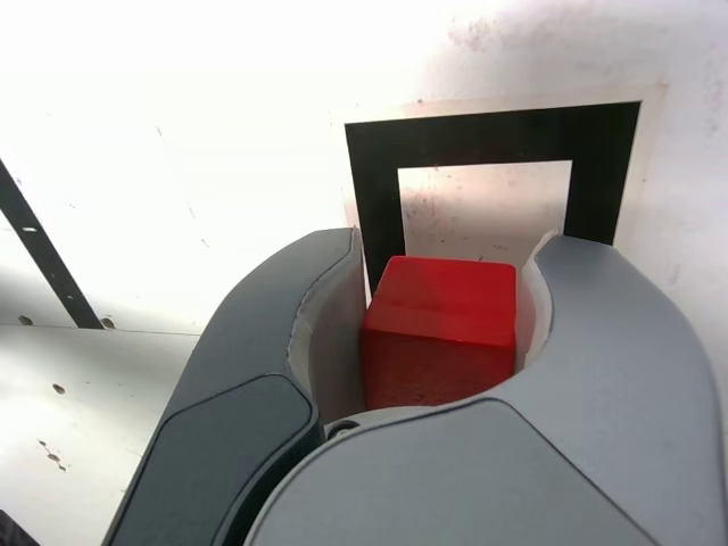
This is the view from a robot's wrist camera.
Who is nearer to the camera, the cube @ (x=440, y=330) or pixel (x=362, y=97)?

The cube @ (x=440, y=330)

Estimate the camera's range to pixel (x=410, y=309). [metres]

~0.119 metres

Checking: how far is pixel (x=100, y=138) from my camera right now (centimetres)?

~18.9 centimetres

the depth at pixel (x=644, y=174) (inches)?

~5.9 inches

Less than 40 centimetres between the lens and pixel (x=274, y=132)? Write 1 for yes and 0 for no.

1

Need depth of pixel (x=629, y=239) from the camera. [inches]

~6.5 inches

